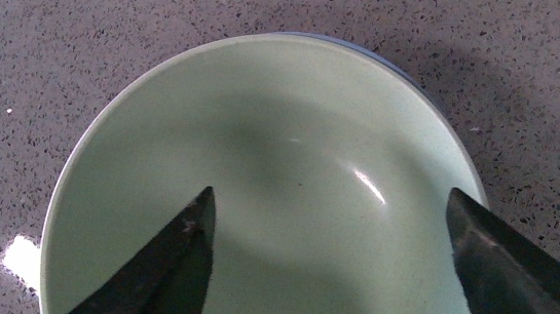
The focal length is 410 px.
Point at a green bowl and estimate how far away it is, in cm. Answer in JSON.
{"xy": [332, 163], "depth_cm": 19.5}
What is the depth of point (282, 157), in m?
0.201
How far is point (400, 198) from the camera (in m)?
0.169
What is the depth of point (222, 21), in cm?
23.7
